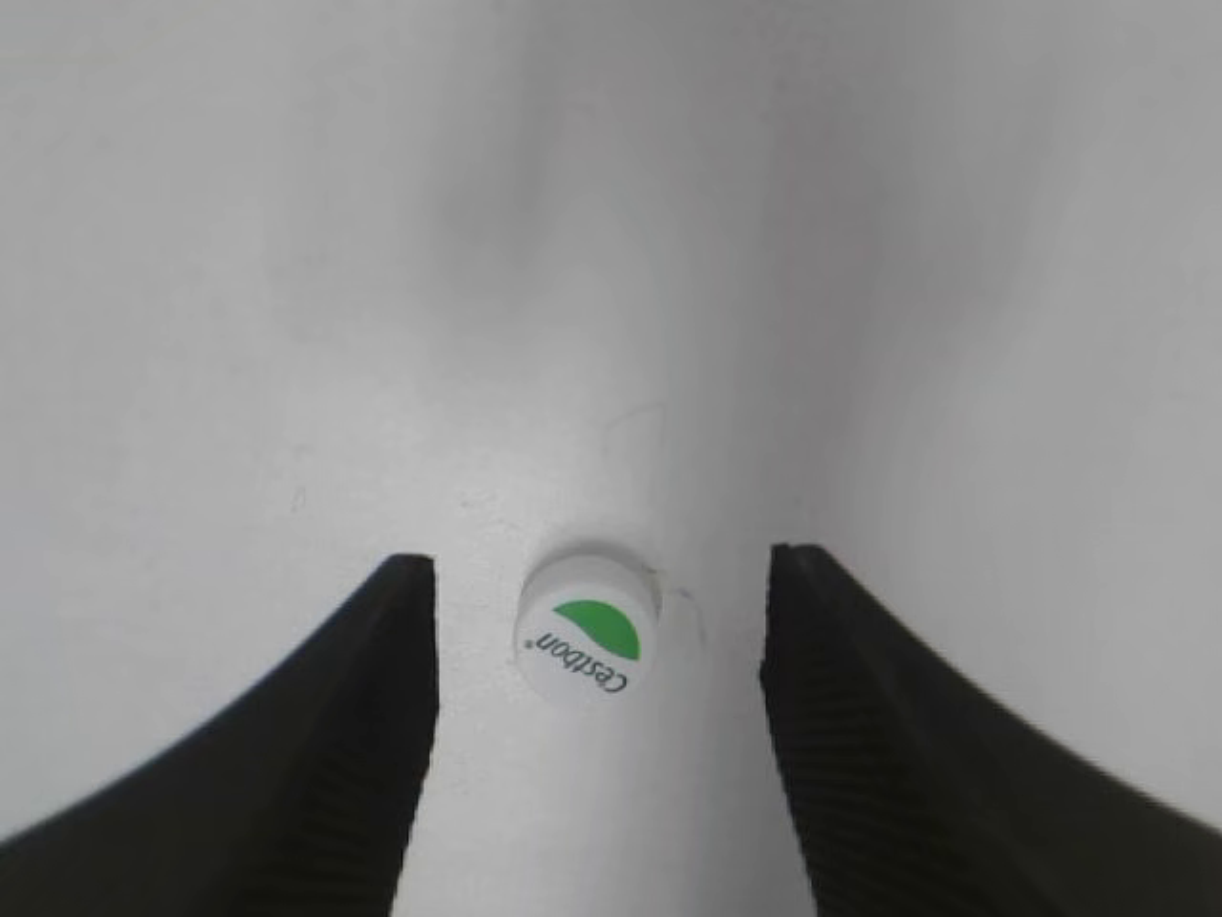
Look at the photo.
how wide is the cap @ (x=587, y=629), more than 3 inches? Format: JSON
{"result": false}
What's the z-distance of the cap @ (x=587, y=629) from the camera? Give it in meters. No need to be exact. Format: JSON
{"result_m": 0.20}
